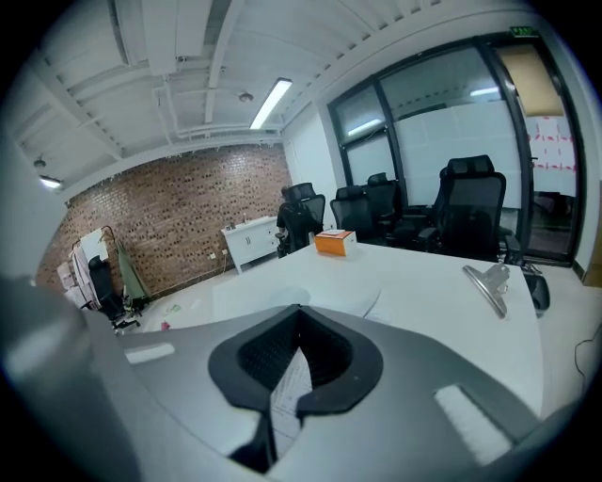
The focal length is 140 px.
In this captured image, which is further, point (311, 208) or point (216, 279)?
point (216, 279)

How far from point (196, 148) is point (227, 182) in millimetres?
873

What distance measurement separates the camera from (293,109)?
219.3 cm

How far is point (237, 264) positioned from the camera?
7.670 feet

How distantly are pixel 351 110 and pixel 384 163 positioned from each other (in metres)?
1.061

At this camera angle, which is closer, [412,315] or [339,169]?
[412,315]

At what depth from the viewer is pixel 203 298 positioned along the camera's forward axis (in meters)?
1.771

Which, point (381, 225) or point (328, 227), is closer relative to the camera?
point (381, 225)

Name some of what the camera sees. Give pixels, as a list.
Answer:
- printed page [287,391]

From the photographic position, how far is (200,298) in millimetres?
1780

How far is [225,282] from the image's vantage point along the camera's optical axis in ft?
1.648

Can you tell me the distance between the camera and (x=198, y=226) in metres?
2.222

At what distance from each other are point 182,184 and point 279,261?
2.657 m

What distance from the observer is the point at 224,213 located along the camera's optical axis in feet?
8.105

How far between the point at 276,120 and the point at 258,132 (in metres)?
0.477

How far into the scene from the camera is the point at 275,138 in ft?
9.054

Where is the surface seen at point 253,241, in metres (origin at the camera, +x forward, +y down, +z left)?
(2.442, 0.118, 0.876)

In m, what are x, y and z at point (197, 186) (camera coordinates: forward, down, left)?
(2.136, -0.865, 1.904)
